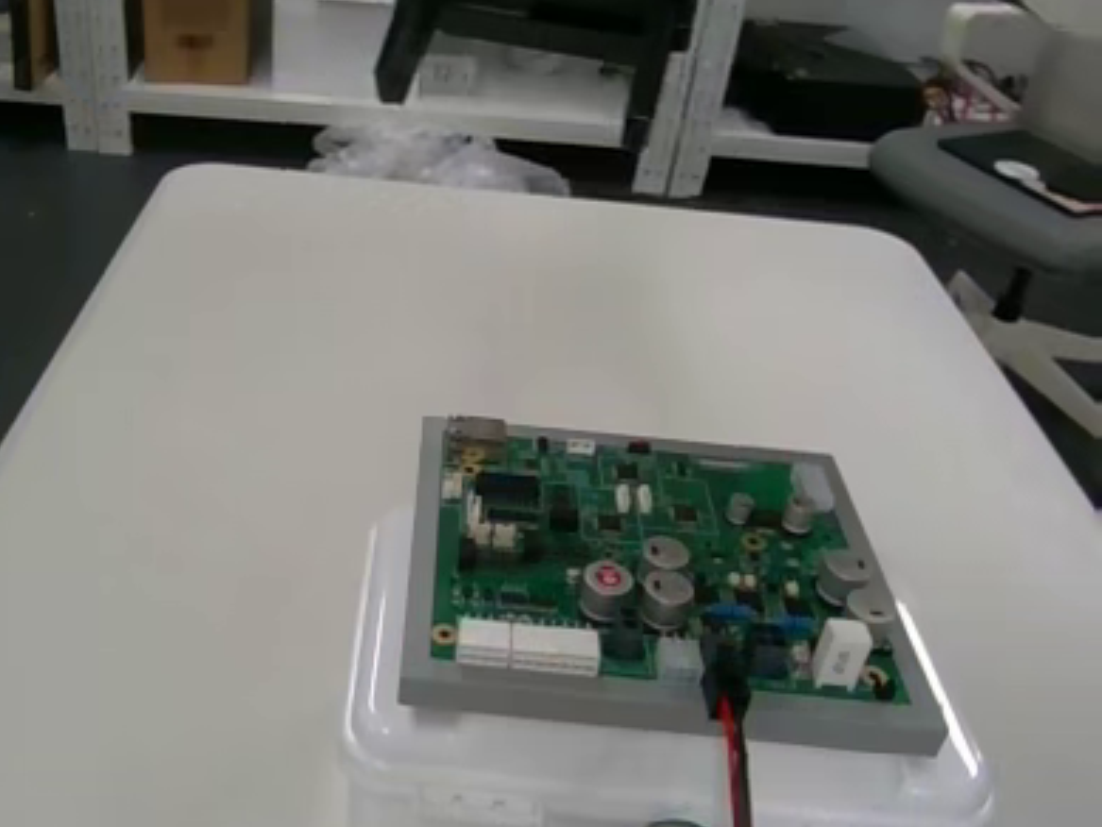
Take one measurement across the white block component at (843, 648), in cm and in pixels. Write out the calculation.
Physical size ≈ 2.6 cm
Edges: (828, 687), (854, 621)
Size in pixels = √((854 − 828)² + (687 − 621)²) = 71 px
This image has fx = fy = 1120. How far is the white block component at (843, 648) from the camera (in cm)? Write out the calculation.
Distance = focal length × physical size ÷ size in pixels = 1120 × 2.6 ÷ 71 = 41.0 cm
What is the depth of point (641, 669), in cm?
40.5
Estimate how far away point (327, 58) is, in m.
2.740
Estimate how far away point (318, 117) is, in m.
2.773
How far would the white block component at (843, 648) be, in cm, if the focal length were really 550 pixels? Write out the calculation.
Distance = focal length × physical size ÷ size in pixels = 550 × 2.6 ÷ 71 = 20.1 cm
